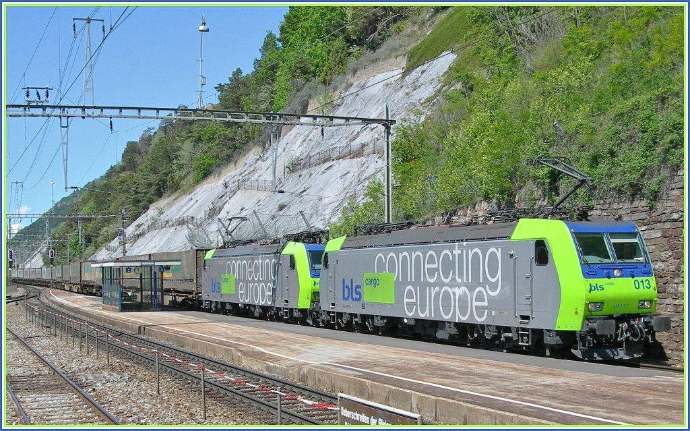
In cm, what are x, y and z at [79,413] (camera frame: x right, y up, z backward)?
(-478, -355, -1377)

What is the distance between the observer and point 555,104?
30.9 metres

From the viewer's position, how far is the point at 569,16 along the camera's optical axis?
44406 millimetres

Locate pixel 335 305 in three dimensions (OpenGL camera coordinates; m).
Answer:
(-0.33, -3.05, -25.84)

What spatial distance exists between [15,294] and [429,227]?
199 feet

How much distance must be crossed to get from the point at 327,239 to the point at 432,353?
46.5ft

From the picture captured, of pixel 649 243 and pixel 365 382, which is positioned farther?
pixel 649 243

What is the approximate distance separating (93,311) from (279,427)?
32064 mm

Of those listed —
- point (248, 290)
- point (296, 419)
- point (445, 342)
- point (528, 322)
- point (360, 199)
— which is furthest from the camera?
point (360, 199)

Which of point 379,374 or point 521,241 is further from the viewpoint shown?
point 521,241

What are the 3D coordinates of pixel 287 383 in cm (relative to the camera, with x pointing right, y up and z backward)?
(-110, -321, -1463)

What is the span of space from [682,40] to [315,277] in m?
15.0

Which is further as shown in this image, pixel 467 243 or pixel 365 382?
pixel 467 243

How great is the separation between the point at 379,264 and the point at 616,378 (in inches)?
420

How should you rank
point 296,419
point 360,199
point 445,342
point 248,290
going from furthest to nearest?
point 360,199
point 248,290
point 445,342
point 296,419

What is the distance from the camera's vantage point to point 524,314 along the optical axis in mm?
16953

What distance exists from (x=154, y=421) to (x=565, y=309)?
844 cm

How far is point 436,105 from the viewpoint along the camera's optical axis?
5416 centimetres

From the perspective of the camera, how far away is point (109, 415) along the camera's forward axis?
1267 centimetres

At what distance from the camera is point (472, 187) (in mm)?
34844

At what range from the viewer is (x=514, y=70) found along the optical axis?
1769 inches

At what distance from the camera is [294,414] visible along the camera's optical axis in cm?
1205

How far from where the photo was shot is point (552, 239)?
16.4m
